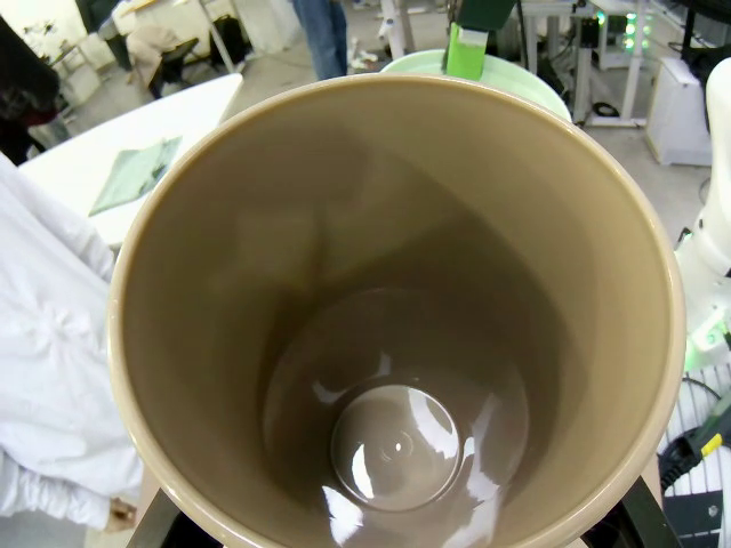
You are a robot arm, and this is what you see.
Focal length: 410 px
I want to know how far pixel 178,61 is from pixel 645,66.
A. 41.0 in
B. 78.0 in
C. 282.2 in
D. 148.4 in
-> D
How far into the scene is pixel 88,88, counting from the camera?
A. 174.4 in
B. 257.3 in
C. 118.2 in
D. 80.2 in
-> A
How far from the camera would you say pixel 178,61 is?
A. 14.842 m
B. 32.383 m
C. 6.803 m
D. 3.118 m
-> D
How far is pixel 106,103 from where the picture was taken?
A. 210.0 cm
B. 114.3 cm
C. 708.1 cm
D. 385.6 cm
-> D
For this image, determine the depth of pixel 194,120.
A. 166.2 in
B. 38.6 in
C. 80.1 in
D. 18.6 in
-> B
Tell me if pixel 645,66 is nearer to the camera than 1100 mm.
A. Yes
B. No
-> B
